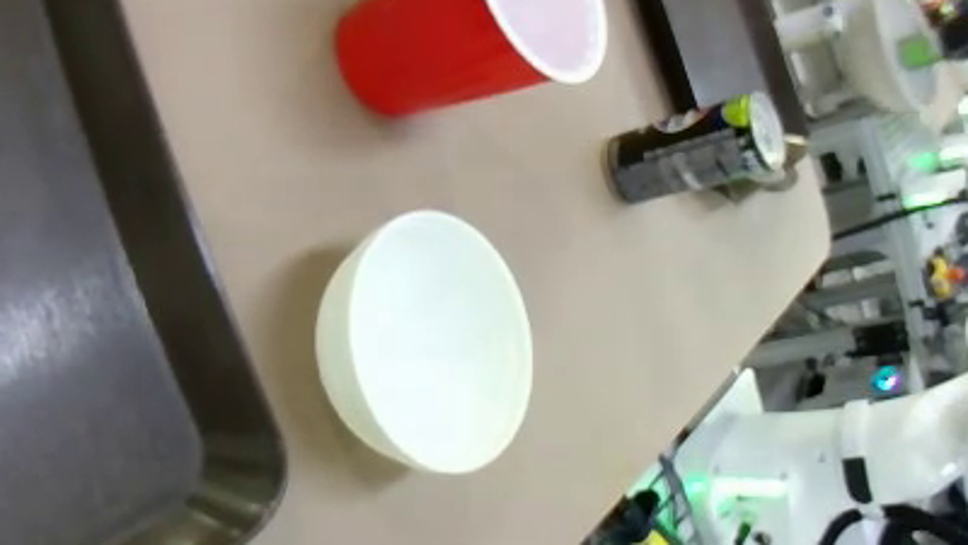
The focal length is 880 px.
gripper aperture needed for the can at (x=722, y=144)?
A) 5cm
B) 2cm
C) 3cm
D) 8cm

A

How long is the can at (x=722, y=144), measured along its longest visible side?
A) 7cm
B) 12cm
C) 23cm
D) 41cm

B

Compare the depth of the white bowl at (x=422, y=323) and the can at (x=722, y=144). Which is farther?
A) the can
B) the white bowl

A

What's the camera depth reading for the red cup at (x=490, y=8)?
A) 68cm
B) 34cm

B

